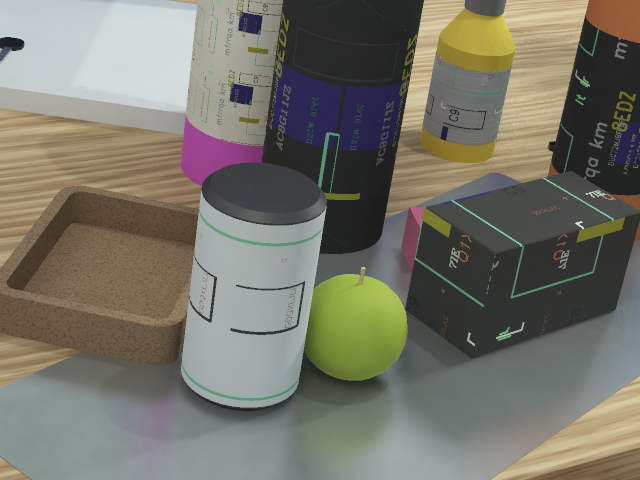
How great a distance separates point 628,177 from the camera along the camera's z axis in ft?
3.383

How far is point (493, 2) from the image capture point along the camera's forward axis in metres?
1.102

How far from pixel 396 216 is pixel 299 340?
0.257m

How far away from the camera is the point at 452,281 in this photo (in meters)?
0.896

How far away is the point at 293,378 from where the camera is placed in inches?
32.39

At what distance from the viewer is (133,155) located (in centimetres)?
107.8

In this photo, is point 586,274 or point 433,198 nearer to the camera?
point 586,274

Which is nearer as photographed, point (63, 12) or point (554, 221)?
point (554, 221)

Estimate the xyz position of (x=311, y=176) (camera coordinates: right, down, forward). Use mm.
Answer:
(-5, -41, 962)

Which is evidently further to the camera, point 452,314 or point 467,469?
point 452,314

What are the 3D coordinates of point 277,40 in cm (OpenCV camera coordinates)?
(-2.8, -13.2, 99.2)

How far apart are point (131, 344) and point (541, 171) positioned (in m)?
0.432

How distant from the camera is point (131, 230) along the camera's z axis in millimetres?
968

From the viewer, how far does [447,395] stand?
2.818 ft

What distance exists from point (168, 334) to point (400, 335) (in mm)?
129

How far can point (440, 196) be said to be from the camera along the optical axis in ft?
3.569

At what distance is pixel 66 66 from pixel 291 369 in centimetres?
43.9
